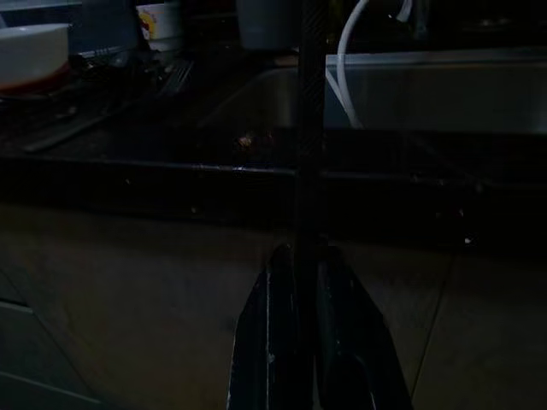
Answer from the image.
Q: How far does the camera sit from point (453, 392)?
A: About 0.299 m
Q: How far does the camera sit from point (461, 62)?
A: About 0.554 m
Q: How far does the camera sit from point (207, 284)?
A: About 0.316 m
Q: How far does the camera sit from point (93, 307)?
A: About 0.398 m
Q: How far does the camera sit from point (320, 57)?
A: About 0.073 m
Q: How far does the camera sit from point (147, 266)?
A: About 0.327 m
